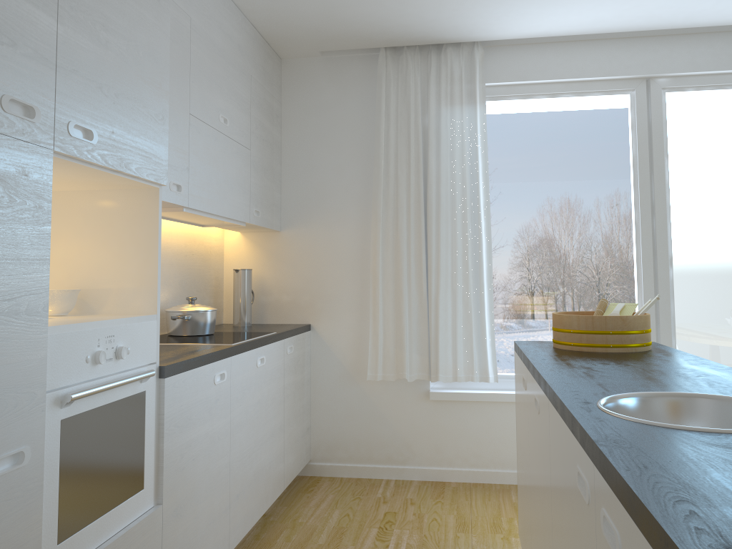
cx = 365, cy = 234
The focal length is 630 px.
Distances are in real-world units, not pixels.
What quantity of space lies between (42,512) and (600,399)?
132 centimetres

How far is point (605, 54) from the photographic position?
3895 mm

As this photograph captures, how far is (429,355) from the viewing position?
385 centimetres

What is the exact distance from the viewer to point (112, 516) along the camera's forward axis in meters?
1.80

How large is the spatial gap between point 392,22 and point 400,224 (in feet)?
3.93

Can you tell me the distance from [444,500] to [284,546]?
39.7 inches

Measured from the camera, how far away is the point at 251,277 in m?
3.97

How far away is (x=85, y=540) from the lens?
5.49 ft

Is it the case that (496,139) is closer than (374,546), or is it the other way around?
(374,546)

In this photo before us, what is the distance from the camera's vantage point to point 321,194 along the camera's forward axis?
13.5ft

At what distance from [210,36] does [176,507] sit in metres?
2.08

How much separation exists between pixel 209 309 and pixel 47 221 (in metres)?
1.76

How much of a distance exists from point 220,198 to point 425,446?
1.99 meters

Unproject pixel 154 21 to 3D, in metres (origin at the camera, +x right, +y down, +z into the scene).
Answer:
(-0.69, -0.70, 2.06)

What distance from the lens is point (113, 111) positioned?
1.81 metres

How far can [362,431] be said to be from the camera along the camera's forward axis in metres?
3.96

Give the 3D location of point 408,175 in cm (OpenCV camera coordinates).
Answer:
(27, -37, 397)

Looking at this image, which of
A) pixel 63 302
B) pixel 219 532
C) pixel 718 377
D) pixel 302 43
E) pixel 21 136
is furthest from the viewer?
pixel 302 43

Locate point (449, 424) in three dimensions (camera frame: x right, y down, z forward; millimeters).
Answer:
(511, 1169, 3886)

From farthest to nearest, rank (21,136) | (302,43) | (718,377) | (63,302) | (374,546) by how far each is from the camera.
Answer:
(302,43) → (374,546) → (63,302) → (718,377) → (21,136)

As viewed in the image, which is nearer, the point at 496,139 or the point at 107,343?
the point at 107,343

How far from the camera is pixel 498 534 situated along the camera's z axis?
3.06 m

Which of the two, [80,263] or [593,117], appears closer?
[80,263]
